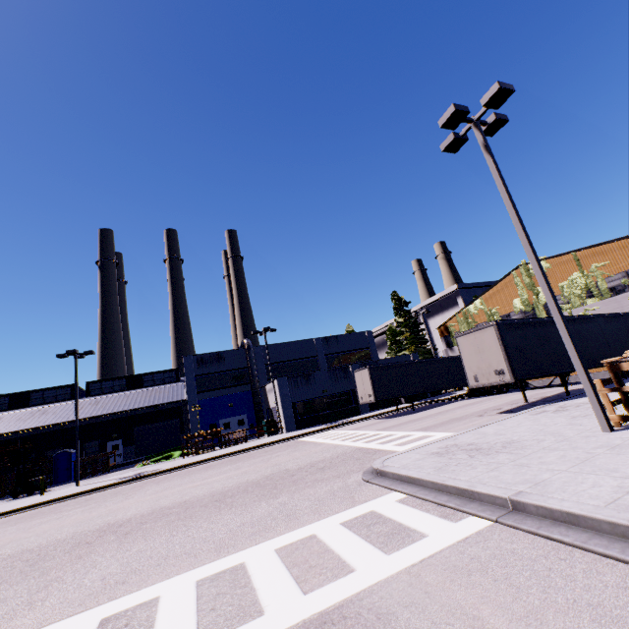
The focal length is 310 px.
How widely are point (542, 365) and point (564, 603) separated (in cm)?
1410

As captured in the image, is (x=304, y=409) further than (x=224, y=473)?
Yes

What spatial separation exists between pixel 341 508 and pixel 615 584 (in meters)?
5.06

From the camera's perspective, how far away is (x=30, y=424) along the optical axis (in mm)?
30812

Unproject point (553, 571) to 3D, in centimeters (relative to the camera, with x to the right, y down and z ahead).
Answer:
(286, 307, 375)

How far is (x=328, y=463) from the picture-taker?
12742mm

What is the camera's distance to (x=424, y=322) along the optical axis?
38.5 m

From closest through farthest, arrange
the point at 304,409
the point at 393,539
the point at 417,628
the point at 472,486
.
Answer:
1. the point at 417,628
2. the point at 393,539
3. the point at 472,486
4. the point at 304,409

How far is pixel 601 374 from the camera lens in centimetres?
2377

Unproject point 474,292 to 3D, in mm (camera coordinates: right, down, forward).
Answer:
(28088, -3889, 55312)

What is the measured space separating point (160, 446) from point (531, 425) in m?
40.1

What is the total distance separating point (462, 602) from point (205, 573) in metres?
4.41

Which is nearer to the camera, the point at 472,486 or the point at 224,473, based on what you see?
the point at 472,486

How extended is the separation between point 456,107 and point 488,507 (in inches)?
416

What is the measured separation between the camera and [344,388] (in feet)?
105

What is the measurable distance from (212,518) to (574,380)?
29.2 meters

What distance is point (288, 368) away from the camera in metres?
39.2

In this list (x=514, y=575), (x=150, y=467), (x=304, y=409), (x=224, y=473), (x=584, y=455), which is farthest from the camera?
(x=304, y=409)

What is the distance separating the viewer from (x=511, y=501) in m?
5.31

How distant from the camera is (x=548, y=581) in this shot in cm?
361

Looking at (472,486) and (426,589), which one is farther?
(472,486)

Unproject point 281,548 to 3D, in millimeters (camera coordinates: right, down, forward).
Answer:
(-625, 4449, 5969)

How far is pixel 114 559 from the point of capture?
24.1 feet
